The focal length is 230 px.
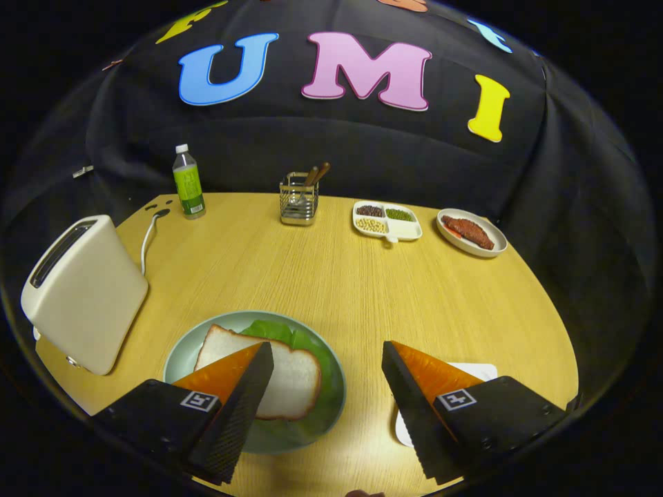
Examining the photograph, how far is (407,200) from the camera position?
0.683 metres

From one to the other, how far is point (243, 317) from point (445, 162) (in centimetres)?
70.1

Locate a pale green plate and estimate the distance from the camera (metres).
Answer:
(188, 346), 0.202 metres

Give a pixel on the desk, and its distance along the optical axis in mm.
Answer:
[326, 276], 363 mm

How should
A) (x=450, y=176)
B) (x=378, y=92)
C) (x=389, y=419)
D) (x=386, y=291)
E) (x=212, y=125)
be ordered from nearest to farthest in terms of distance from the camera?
(x=389, y=419)
(x=386, y=291)
(x=378, y=92)
(x=212, y=125)
(x=450, y=176)

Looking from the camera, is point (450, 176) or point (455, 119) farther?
point (450, 176)

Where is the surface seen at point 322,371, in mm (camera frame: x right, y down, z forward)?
(-10, 148, 205)

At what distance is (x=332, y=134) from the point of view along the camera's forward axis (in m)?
0.553

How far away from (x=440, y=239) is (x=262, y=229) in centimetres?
39.9

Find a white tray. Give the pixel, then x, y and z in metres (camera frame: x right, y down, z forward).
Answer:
(478, 371), at (0.192, 0.181, 0.204)

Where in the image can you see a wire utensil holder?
[299,199]

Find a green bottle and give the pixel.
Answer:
(188, 182)

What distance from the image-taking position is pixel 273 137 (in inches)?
21.90

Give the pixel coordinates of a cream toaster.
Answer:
(84, 296)

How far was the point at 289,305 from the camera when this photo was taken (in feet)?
1.013

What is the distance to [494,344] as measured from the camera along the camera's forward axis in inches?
9.83

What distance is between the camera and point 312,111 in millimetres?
506

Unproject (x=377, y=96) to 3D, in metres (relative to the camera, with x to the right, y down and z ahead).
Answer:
(0.123, -0.473, 0.471)

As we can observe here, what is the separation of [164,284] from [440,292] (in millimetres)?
473

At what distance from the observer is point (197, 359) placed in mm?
194

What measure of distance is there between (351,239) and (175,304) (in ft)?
1.158

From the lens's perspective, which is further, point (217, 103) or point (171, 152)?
point (171, 152)

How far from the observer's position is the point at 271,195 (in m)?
0.623
